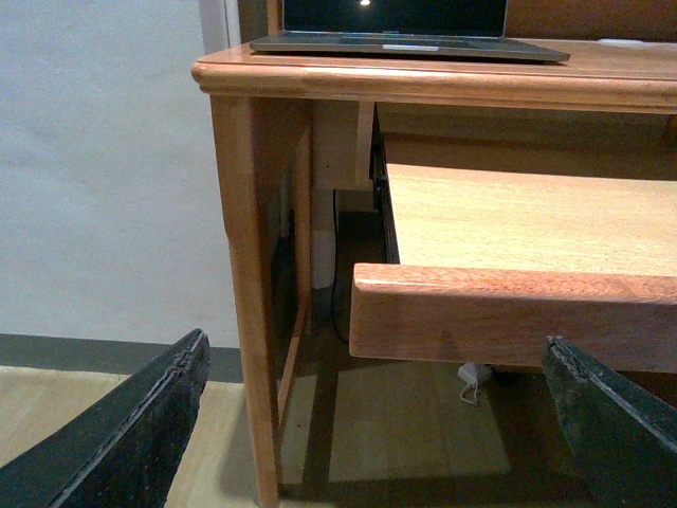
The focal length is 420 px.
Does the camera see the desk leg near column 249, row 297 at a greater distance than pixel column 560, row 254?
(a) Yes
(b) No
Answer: a
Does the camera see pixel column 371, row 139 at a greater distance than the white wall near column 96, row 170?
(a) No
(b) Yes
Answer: a
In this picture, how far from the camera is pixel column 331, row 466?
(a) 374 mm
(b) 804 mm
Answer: b
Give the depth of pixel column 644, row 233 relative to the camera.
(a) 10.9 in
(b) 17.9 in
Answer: a
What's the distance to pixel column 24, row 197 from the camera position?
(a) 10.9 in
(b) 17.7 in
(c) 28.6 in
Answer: c
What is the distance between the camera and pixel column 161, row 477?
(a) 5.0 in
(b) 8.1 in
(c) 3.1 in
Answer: c
